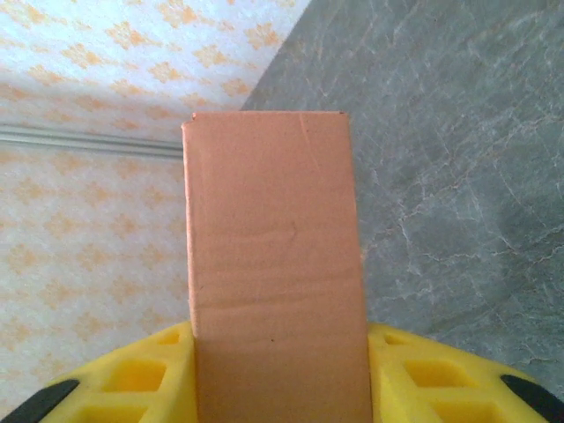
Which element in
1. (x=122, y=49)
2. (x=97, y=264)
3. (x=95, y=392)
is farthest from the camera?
(x=97, y=264)

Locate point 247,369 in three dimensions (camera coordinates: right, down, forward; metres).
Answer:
(-0.009, 0.038, 0.082)

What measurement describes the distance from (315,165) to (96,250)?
0.79m

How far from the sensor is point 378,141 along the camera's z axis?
0.33 metres

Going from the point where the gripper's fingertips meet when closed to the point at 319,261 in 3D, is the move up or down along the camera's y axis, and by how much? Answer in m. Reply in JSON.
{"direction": "up", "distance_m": 0.022}

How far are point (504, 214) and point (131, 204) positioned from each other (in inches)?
30.26

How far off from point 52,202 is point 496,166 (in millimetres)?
818

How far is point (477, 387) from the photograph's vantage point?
6.0 centimetres

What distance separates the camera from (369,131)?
1.108ft

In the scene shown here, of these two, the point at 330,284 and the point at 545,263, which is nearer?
the point at 330,284

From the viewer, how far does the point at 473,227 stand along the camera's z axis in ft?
0.77

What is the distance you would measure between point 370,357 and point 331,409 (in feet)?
0.06

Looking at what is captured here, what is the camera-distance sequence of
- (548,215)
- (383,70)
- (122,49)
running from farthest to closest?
(122,49) > (383,70) > (548,215)

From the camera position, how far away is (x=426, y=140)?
0.27 metres

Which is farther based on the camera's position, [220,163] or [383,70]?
[383,70]

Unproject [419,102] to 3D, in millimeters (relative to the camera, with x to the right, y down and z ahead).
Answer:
(110, -87, 280)

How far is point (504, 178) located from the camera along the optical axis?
216mm

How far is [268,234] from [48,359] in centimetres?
79.4

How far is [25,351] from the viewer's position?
65.4 centimetres

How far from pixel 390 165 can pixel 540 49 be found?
13.4 centimetres

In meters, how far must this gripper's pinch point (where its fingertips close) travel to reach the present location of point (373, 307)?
0.25

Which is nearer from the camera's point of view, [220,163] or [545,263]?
[220,163]

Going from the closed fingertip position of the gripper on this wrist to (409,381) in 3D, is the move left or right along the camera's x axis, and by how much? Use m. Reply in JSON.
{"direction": "right", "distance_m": 0.022}

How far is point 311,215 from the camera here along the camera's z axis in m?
0.09

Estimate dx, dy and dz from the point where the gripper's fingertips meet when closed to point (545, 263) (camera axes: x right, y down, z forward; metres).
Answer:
(0.147, -0.004, 0.101)

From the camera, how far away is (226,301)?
0.08 m

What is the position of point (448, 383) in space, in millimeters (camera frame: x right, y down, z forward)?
(34, 36, 71)
